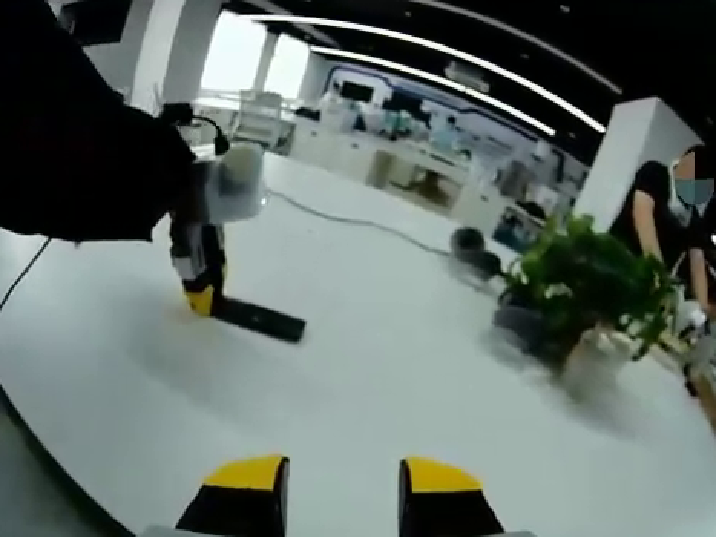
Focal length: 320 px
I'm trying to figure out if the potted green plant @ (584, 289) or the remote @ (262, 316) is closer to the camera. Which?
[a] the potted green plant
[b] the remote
b
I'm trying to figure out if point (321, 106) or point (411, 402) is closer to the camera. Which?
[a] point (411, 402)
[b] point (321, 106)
a
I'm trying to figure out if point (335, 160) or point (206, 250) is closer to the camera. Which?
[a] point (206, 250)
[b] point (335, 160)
a
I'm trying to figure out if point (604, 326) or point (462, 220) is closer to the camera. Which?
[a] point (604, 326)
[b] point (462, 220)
a
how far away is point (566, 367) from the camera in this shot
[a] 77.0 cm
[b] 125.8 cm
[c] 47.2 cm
c
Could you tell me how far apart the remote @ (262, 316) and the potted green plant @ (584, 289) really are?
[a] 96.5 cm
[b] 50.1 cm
b
